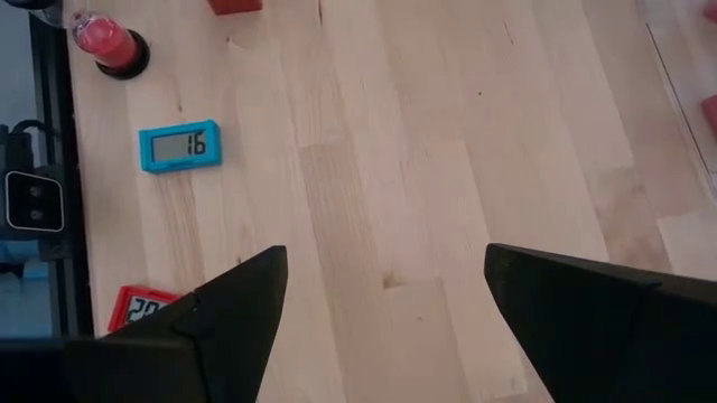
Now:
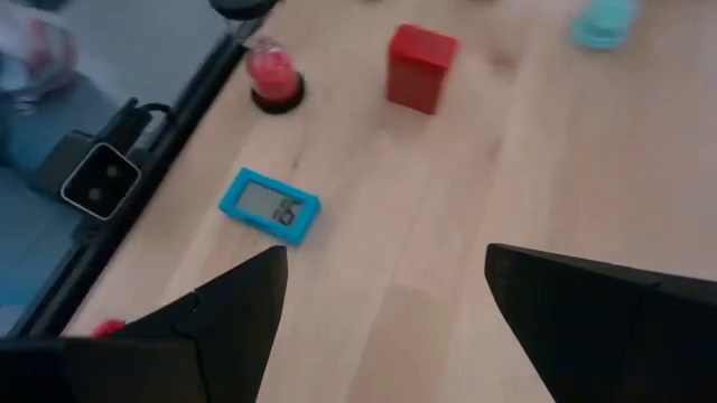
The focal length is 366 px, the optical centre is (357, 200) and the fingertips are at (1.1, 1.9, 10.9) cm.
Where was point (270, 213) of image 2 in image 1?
[185, 151]
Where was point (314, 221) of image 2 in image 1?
[220, 138]
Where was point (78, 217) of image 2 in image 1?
[34, 244]
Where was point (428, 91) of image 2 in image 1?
out of view
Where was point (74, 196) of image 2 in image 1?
[21, 222]
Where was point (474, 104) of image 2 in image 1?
out of view
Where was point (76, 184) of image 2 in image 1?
[15, 212]
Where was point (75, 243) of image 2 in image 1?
[49, 262]
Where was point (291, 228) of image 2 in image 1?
[208, 154]
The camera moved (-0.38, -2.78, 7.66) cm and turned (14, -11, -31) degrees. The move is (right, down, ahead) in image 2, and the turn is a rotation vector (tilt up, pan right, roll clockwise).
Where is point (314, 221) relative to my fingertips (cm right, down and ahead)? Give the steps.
Same point in image 1: (220, 138)
Lens distortion: small
Corrected for the turn = (220, 138) rotated by (-14, 11, 31) degrees = (320, 186)
Disparity in y = 186 - 221 = -35 px
Pixels from centre = 186 - 200 = -14 px
Depth = (focal length * move down - pixels from centre * move ahead) / disparity = (366 * (-2.78) - (-14) * 7.66) / (-35) = (-1017.48 - (-107.24)) / (-35) = -910.24 / (-35) = 26.0 cm
Right of the camera = (x - centre x) * depth / focal length = (314 - 357) * 26.0 / 366 = -3.1 cm
Down from the camera = (y - centre y) * depth / focal length = (221 - 200) * 26.0 / 366 = 1.5 cm
From the fingertips = (right, down, depth) - fingertips = (-3.1, 1.5, 26.0) - (1.1, 1.9, 10.9) = (-4.2, -0.4, 15.1) cm
Is that point where the fingertips would close? no
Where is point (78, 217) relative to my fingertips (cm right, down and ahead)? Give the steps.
Same point in image 1: (34, 244)
Lens distortion: small
Corrected for the turn = (34, 244) rotated by (-14, 11, 31) degrees = (137, 185)
Disparity in x = 137 - 78 = 59 px
Pixels from centre = 137 - 357 = -220 px
Depth = (focal length * move right - pixels from centre * move ahead) / disparity = (366 * (-0.38) - (-220) * 7.66) / 59 = (-139.08 - (-1685.2)) / 59 = 1546.12 / 59 = 26.2 cm
Right of the camera ≈ -20.2 cm
Down from the camera ≈ 1.2 cm
From the fingertips = (right, down, depth) - fingertips = (-20.2, 1.2, 26.2) - (1.1, 1.9, 10.9) = (-21.3, -0.7, 15.3) cm
Is that point where the fingertips would close? no
